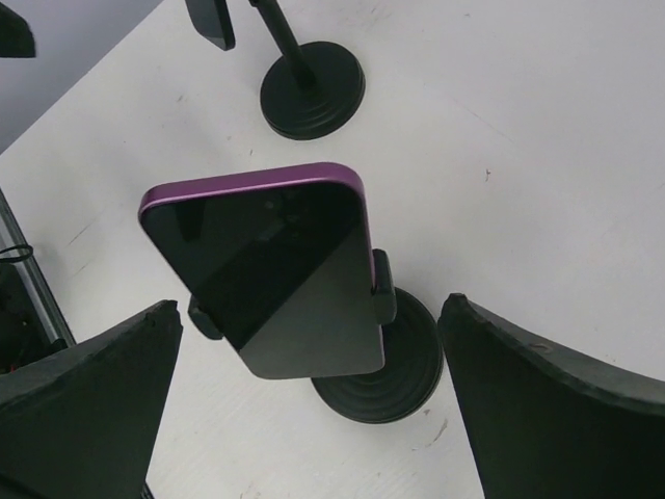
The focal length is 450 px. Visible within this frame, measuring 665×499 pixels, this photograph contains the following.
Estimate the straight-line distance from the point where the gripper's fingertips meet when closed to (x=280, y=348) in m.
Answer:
0.06

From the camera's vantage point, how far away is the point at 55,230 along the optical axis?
1.688 feet

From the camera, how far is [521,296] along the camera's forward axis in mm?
355

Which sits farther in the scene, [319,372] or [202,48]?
[202,48]

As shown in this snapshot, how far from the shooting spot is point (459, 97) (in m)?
0.42

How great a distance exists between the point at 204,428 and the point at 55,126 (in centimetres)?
44.5

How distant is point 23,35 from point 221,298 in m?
0.15

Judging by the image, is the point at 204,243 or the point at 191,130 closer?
the point at 204,243

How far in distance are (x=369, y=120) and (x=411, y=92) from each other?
4.9cm

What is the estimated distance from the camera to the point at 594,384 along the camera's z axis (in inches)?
3.09

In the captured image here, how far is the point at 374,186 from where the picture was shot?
0.42 meters

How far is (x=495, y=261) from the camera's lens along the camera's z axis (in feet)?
1.21

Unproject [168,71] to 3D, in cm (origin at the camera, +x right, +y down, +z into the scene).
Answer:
(-20.2, -22.0, 54.5)

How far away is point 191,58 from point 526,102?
15.15 inches

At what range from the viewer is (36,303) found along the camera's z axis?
47.9cm

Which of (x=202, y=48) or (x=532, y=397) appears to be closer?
(x=532, y=397)

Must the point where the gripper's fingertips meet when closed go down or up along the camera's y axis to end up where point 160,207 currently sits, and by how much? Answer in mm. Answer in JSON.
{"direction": "up", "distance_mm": 31}

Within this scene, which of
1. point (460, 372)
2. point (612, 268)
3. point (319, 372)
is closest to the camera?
point (460, 372)

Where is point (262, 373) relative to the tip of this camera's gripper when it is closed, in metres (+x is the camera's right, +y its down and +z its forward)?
(-0.029, 0.045, 0.079)

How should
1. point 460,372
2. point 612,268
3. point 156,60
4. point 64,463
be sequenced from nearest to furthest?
point 64,463, point 460,372, point 612,268, point 156,60

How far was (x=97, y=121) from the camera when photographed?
553 mm

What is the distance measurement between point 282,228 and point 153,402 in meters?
0.06

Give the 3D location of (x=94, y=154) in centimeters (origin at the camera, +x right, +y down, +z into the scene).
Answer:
(-29.2, -11.6, 53.6)

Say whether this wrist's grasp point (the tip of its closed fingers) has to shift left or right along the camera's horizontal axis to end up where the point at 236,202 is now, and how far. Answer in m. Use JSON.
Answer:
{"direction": "left", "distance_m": 0.020}

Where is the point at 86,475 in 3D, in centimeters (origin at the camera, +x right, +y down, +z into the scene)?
(-4.9, 4.5, 8.6)

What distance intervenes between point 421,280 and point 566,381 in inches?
11.87

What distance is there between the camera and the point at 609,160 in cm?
37.0
